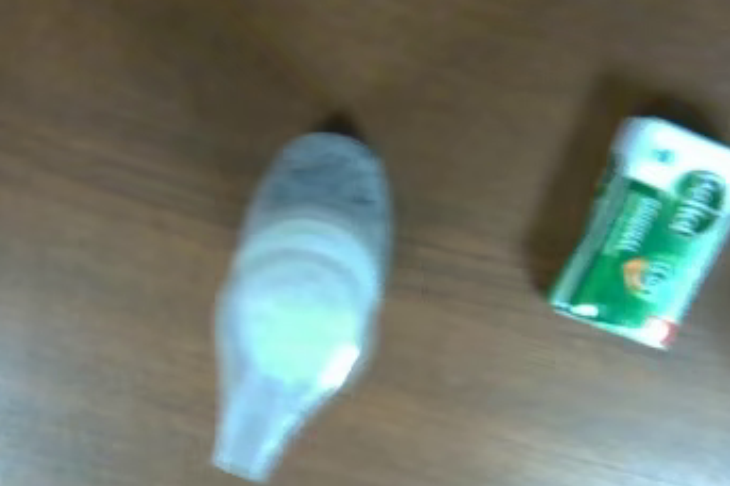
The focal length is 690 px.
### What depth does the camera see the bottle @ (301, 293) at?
6.4 inches

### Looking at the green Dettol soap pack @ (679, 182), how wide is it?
2.2 inches

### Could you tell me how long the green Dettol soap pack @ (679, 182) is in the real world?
3.4 inches

